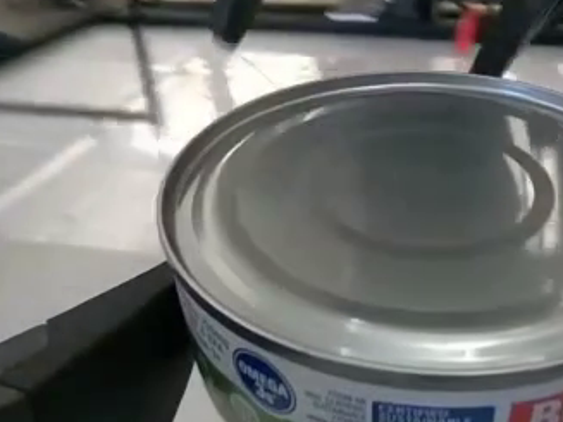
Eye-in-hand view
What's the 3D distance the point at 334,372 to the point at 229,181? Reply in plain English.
Just about 4.2cm.
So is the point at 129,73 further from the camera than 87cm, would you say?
No.
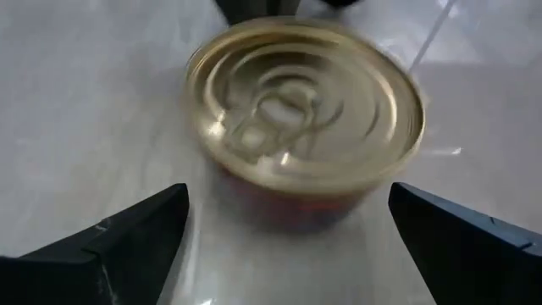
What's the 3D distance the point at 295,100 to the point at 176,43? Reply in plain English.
Just about 12.2cm.
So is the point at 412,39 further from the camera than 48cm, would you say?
No.
